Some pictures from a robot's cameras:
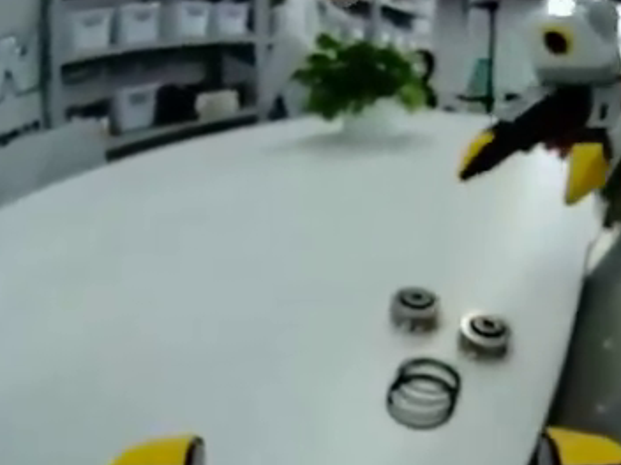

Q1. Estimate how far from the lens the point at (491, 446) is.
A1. 175 mm

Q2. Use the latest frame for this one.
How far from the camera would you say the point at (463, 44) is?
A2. 4291 mm

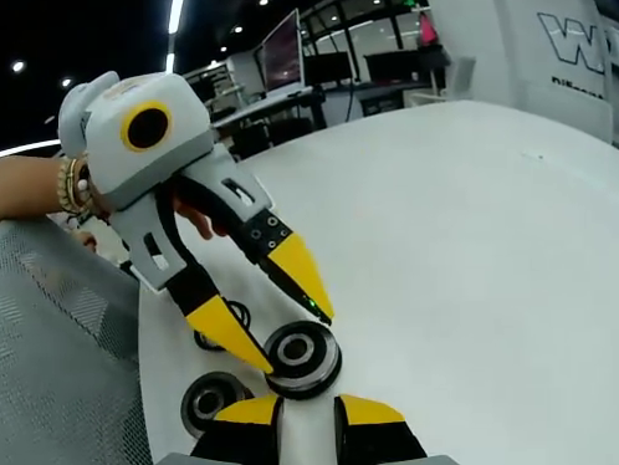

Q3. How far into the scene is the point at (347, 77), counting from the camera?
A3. 2335 mm

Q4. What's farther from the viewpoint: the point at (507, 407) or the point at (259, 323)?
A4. the point at (259, 323)

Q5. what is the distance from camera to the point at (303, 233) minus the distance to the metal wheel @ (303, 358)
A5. 135 mm

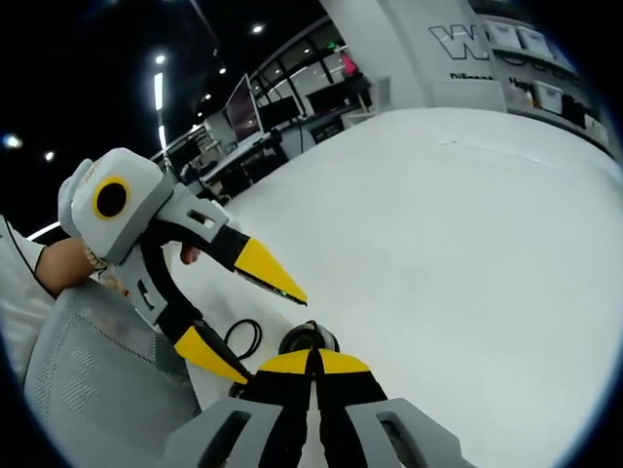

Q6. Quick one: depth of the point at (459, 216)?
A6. 190 mm

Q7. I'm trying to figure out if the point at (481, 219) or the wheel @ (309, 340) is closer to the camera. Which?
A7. the wheel @ (309, 340)

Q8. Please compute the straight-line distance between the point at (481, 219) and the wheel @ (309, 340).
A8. 212 mm

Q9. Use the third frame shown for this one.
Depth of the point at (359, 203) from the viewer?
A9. 283 mm

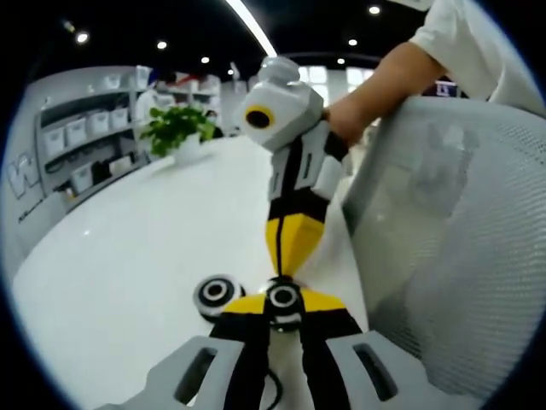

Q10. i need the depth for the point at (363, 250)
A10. 207 mm

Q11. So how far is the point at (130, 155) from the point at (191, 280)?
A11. 3003 mm

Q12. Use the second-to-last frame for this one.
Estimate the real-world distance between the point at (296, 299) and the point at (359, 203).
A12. 202 mm

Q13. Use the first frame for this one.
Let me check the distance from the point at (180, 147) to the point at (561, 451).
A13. 1204 mm

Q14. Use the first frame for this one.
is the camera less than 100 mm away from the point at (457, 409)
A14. no

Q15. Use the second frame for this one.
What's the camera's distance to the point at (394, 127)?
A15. 524 mm

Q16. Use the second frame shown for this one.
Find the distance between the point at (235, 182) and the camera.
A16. 148 mm

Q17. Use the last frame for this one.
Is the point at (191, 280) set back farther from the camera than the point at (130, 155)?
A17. no

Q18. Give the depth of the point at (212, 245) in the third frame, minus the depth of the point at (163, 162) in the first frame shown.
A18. -823 mm

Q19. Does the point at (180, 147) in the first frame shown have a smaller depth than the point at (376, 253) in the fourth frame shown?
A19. no

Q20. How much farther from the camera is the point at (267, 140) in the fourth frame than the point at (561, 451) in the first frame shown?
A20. 96 mm

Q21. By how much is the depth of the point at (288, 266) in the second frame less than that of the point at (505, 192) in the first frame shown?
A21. 456 mm

